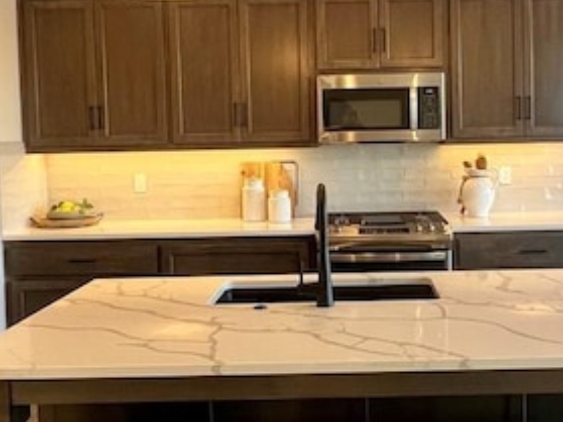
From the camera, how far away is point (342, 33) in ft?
14.1

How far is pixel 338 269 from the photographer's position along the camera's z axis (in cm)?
407

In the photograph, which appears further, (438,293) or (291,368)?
(438,293)

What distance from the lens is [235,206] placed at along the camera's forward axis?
475 cm

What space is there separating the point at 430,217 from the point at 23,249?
2251 mm

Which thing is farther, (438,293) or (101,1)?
(101,1)

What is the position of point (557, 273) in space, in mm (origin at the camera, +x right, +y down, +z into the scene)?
(981, 221, 2653)

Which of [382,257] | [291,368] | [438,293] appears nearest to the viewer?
[291,368]

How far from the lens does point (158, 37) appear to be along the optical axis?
4.42 m

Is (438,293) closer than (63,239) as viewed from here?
Yes

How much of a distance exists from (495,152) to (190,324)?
2.95 meters

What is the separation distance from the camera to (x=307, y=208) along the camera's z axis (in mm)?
4670

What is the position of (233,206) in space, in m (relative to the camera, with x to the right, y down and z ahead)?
(-0.29, -0.03, 4.75)

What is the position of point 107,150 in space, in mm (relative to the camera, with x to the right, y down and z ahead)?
(-993, -358, 4548)

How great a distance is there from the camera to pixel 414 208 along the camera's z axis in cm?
463

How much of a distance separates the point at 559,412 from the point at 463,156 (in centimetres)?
253

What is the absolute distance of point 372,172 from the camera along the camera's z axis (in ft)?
15.2

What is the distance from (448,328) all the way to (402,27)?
2.66 meters

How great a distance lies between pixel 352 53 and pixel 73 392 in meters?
2.90

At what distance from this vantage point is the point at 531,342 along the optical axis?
181 centimetres

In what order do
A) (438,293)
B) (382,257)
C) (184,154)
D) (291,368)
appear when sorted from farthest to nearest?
(184,154) → (382,257) → (438,293) → (291,368)

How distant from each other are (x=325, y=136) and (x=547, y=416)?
234 centimetres

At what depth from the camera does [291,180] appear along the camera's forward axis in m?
4.60
